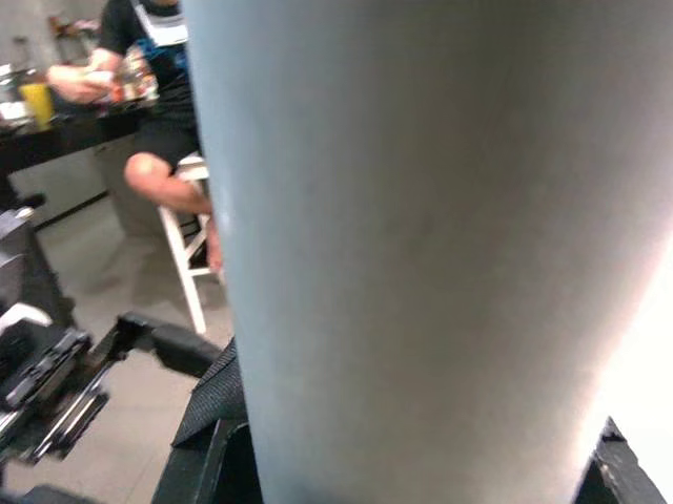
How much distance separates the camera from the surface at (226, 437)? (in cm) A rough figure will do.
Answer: roughly 6 centimeters
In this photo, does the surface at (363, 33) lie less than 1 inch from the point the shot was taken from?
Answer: no
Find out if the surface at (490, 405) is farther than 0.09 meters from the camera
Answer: no
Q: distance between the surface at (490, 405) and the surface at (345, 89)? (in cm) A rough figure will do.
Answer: roughly 4 centimeters
